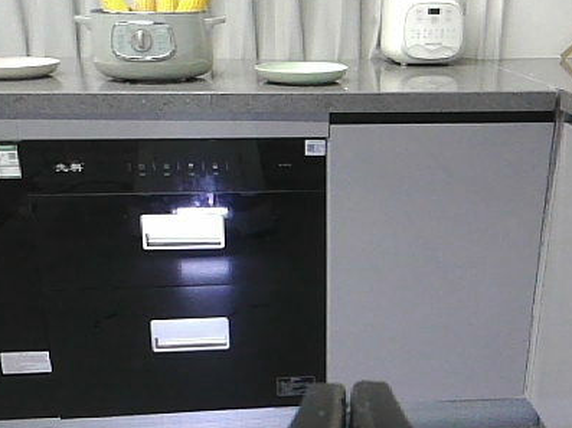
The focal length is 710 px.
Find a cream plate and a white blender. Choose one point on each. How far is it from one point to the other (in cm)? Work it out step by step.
Cream plate: pixel (278, 71), depth ~ 148.5 cm
White blender: pixel (425, 2), depth ~ 176.1 cm
Gap in the image plane ~ 40.9 cm
Depth gap = 176.1 - 148.5 = 27.6 cm
Total distance = sqrt(gap in the image plane**2 + depth gap**2) = sqrt(40.9**2 + 27.6**2) = 49.3 cm
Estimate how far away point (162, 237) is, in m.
1.48
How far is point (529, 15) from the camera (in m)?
2.00
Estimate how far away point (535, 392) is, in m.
1.64
